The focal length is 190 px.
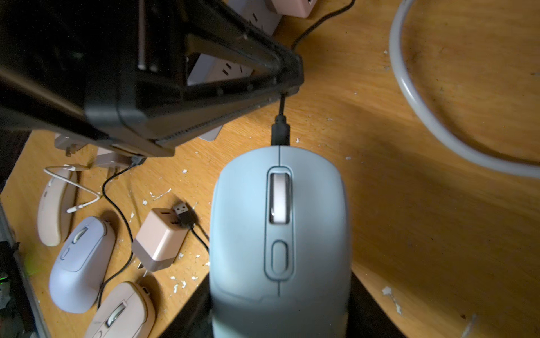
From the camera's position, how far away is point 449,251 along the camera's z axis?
0.12m

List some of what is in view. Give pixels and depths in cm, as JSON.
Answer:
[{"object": "pale blue mouse", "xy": [278, 233], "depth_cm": 6.9}]

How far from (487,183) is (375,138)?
0.07 metres

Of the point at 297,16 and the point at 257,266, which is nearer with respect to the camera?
the point at 257,266

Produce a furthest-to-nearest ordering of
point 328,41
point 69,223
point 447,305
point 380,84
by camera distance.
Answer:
point 69,223
point 328,41
point 380,84
point 447,305

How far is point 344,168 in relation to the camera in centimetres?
15.4

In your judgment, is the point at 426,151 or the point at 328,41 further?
the point at 328,41

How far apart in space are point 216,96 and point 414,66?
15.8 centimetres

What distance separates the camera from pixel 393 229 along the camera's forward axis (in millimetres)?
134

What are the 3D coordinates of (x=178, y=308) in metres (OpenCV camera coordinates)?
(-0.096, 0.133, 0.190)

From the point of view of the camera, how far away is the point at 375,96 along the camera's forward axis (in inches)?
6.10

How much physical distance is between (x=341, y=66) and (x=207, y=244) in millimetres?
204

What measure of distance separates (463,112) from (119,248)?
369mm

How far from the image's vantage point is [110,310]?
186 millimetres

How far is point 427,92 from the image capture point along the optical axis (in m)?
0.14

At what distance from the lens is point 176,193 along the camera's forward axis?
0.22 meters

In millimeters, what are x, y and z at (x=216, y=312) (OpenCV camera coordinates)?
(-21, 49, 69)

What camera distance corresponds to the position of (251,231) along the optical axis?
70mm
